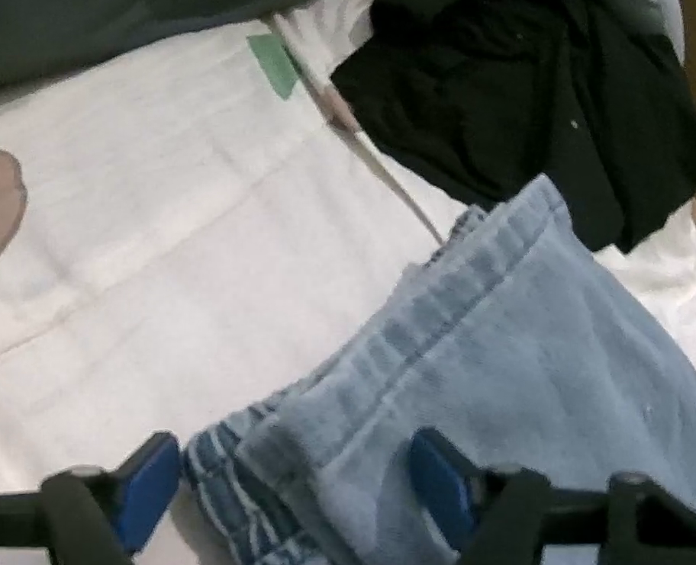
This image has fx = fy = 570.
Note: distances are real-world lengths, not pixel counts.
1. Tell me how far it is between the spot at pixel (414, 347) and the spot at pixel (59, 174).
Best guess: 16.0 centimeters.
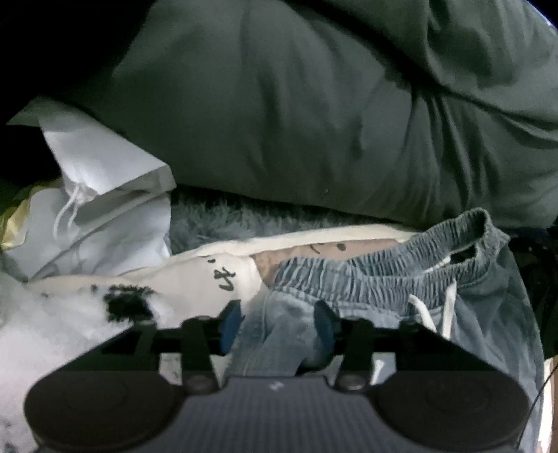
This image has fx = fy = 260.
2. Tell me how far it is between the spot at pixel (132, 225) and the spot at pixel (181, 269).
Best guess: 7.1 centimeters.
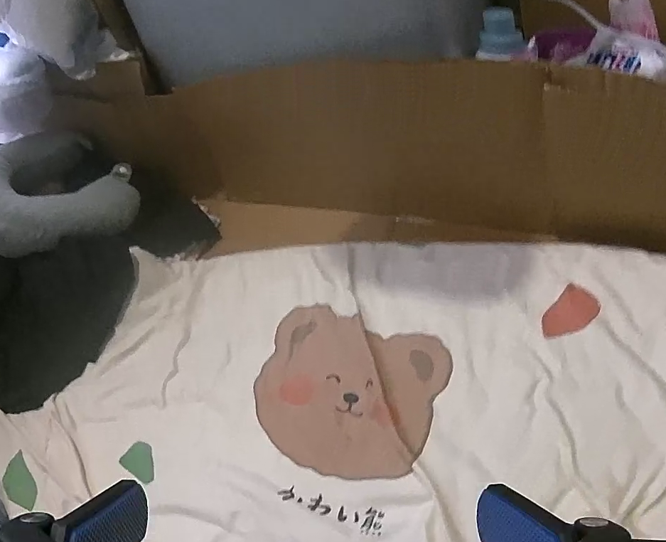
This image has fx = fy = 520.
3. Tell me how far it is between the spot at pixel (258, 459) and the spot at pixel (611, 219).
Best guess: 46.1 centimeters.
